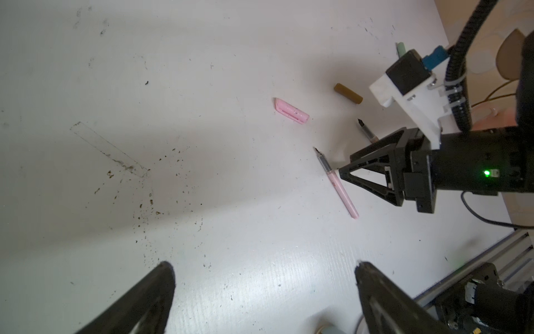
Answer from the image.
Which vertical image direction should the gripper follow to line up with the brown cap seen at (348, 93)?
up
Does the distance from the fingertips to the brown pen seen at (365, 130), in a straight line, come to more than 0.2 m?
Yep
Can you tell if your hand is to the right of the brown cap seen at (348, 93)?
Nope
